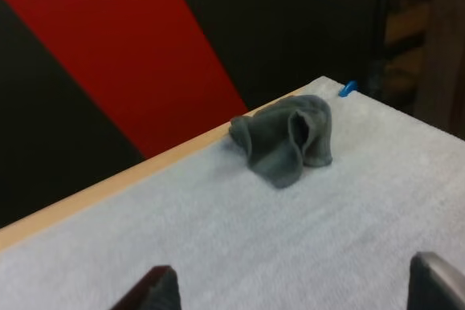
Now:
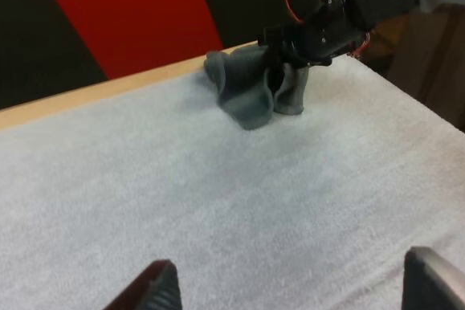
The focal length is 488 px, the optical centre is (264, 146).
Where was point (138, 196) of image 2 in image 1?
[185, 273]
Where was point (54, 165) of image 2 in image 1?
[101, 253]
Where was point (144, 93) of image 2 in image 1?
[177, 168]
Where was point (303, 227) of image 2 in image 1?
[352, 281]
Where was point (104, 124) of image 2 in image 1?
[144, 205]
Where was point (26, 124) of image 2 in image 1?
[71, 217]
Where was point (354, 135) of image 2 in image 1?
[388, 177]
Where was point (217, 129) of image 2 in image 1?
[251, 193]
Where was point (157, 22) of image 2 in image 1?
[180, 96]
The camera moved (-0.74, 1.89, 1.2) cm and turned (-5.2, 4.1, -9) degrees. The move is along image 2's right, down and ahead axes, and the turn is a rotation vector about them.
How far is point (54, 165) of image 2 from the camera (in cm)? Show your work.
In image 1: (101, 253)
Lens distortion: small
Corrected for the turn = (101, 253) rotated by (5.2, -4.1, 9) degrees = (52, 180)
Disparity in y = 180 - 165 = 15 px
Pixels from centre = 180 - 146 = 34 px
Depth = (focal length × move down - pixels from centre × move ahead) / disparity = (488 × 1.89 - 34 × 1.2) / 15 = (922.32 - 40.8) / 15 = 881.52 / 15 = 58.8 cm
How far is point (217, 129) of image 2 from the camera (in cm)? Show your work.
In image 1: (251, 193)
Lens distortion: small
Corrected for the turn = (251, 193) rotated by (5.2, -4.1, 9) degrees = (212, 143)
Disparity in y = 143 - 129 = 14 px
Pixels from centre = 143 - 146 = -3 px
Depth = (focal length × move down - pixels from centre × move ahead) / disparity = (488 × 1.89 - (-3) × 1.2) / 14 = (922.32 - (-3.6)) / 14 = 925.92 / 14 = 66.1 cm
